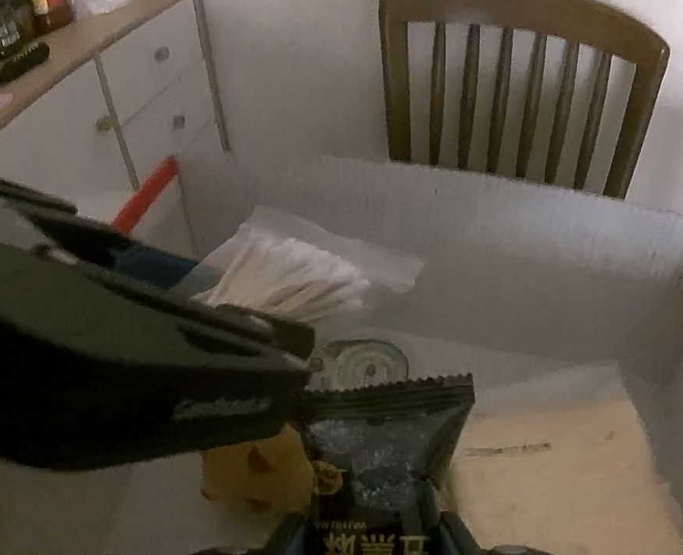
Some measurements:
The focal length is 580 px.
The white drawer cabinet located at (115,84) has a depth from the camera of 79.7 centimetres.
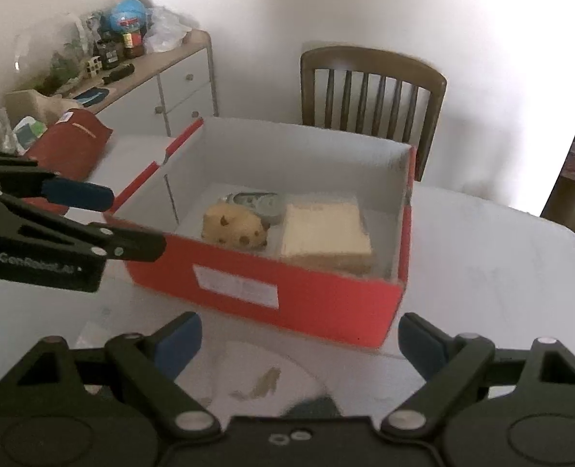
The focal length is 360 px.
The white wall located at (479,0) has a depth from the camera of 75.6 centimetres.
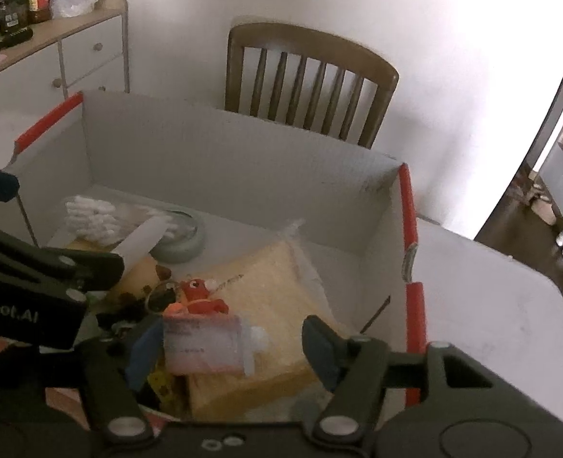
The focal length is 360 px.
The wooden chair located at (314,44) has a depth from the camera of 84.6 centimetres.
